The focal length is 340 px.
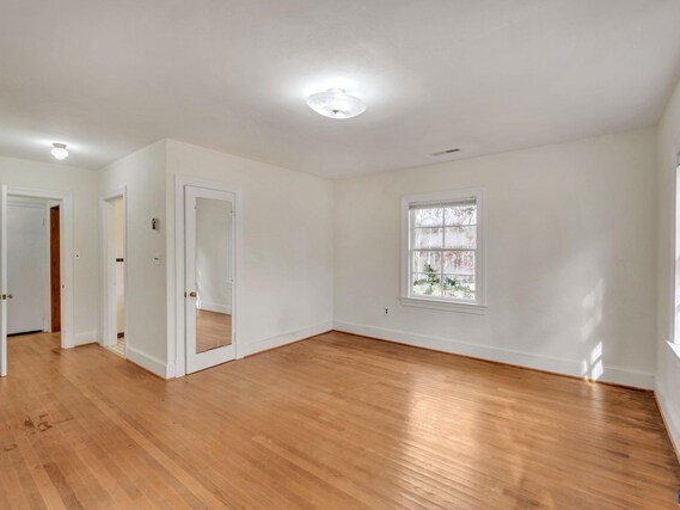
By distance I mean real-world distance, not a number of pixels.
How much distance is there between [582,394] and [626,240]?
163 cm

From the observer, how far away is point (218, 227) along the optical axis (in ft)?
13.9

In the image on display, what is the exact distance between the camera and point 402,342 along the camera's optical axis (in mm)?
5219

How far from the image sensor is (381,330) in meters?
5.46

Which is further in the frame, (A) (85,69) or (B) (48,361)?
(B) (48,361)

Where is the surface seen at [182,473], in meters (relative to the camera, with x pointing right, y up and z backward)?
(-1.00, -1.39, -2.16)

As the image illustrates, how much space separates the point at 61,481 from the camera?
209 cm

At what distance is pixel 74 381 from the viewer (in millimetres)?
3657

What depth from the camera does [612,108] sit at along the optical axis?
2.95 m

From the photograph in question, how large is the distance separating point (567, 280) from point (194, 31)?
4.20 metres

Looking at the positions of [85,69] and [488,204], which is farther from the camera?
[488,204]

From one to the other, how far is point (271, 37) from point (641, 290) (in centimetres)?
408

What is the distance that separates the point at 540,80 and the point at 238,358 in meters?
4.26

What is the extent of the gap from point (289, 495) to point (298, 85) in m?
2.70

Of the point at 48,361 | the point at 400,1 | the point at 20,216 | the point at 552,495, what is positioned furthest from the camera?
the point at 20,216

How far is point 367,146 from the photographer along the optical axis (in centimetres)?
404

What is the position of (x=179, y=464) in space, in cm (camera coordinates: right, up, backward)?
(-106, -139, -226)

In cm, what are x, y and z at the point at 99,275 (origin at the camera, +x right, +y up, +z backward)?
(-356, -30, -503)

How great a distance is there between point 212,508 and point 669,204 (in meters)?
3.91

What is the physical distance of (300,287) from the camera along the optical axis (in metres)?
5.44

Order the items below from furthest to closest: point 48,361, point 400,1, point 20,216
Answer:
1. point 20,216
2. point 48,361
3. point 400,1

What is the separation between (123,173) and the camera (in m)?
4.46

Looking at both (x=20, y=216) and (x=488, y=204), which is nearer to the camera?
(x=488, y=204)
